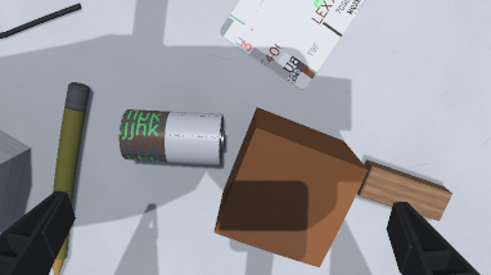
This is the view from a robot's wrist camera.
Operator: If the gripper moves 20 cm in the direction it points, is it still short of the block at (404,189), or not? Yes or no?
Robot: No
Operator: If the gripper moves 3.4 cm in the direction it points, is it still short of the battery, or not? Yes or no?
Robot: Yes
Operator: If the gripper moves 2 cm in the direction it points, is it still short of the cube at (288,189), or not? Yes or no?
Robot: Yes
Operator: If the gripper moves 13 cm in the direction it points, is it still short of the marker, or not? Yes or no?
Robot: No
